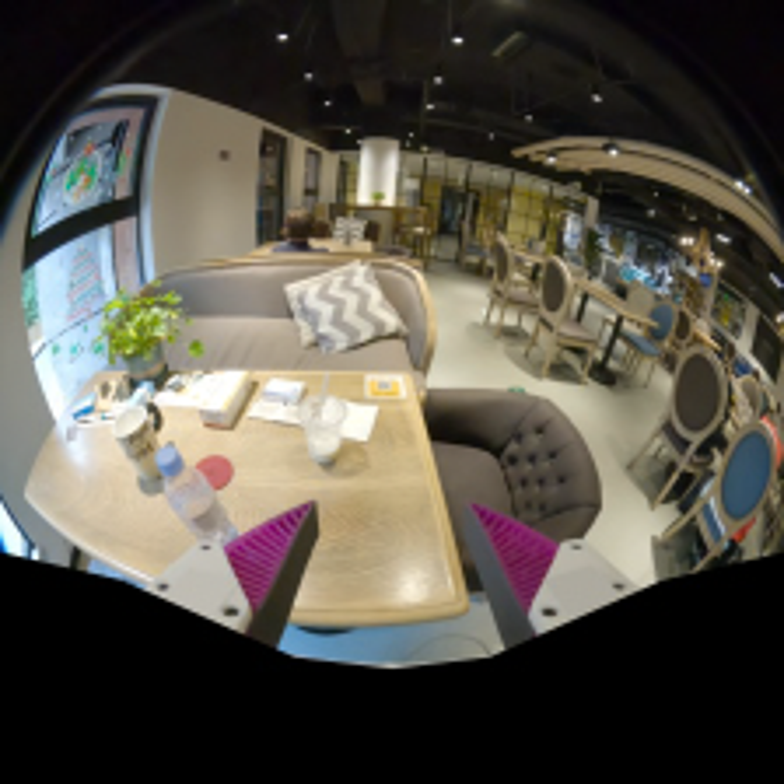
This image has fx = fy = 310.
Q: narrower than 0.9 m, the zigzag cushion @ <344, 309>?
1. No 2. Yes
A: 2
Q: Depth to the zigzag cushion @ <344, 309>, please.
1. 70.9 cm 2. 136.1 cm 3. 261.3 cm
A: 2
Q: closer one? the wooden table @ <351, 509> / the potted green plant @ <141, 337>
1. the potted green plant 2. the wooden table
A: 2
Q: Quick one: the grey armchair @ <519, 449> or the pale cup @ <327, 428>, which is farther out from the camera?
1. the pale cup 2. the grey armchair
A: 2
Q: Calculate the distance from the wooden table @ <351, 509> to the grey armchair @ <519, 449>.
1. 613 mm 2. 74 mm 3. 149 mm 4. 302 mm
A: 1
